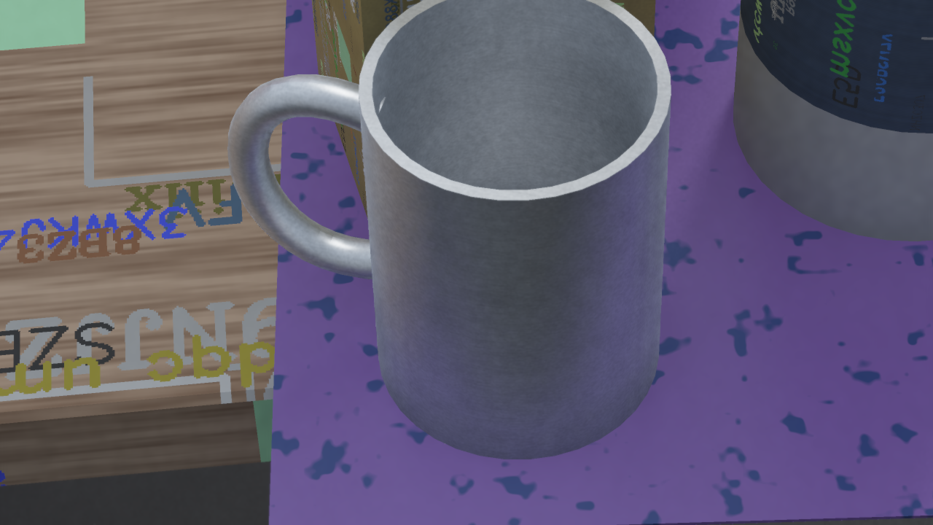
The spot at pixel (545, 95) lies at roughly 26.0 in from the camera.
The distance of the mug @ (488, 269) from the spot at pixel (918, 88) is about 4.9 in.
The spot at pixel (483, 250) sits 23.7 in from the camera.
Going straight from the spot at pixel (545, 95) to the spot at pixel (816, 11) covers 2.7 in.
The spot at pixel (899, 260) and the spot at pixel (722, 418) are 2.7 in apart.
